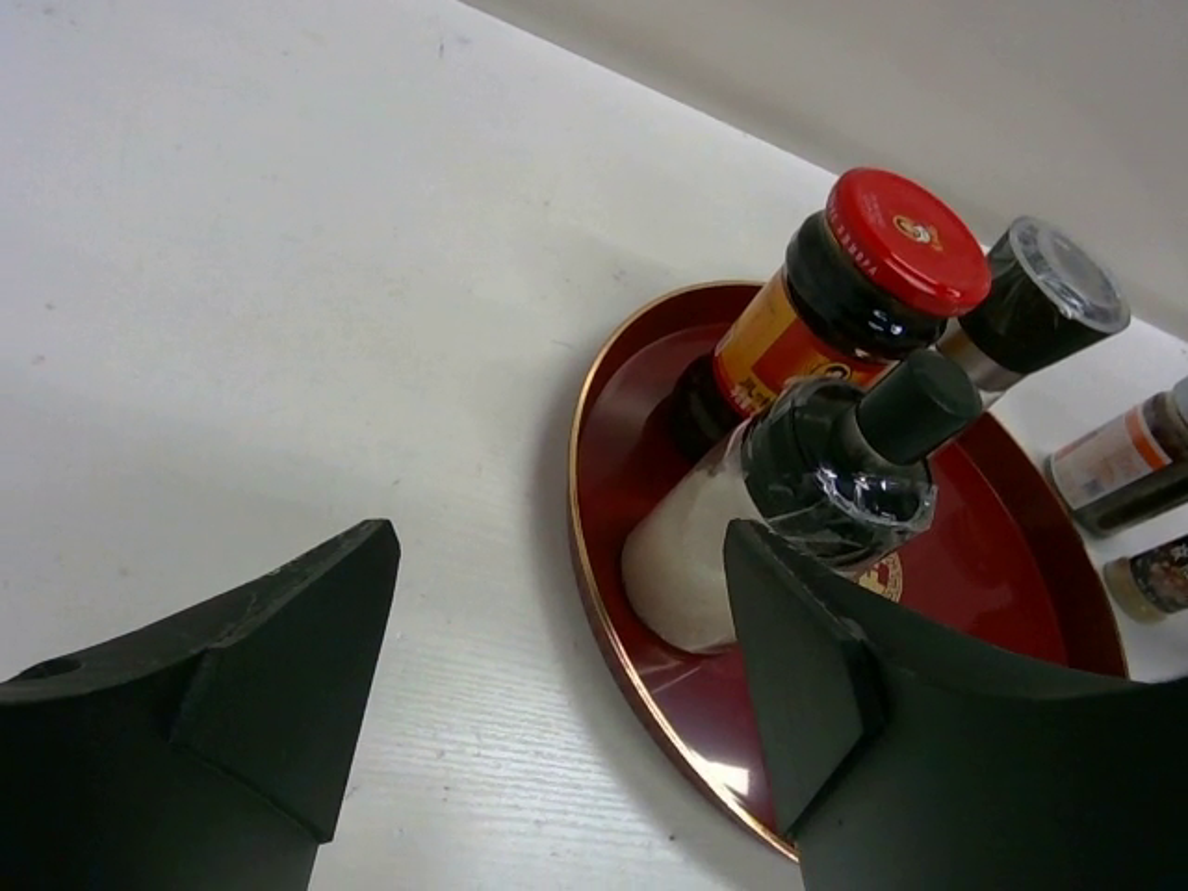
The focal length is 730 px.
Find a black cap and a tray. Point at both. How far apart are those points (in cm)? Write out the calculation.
Black cap: at (925, 400), depth ≈ 18.7 cm
Tray: at (999, 570), depth ≈ 38.6 cm
Difference in the image plane ≈ 15.6 cm
Depth difference = 38.6 - 18.7 = 19.9 cm
Total distance = sqrt(difference in the image plane^2 + depth difference^2) = sqrt(15.6^2 + 19.9^2) = 25.3 cm
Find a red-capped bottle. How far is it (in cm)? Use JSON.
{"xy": [873, 283], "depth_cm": 23.9}
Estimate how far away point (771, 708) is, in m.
0.11
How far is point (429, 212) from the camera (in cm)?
36.4
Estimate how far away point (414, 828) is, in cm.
22.2
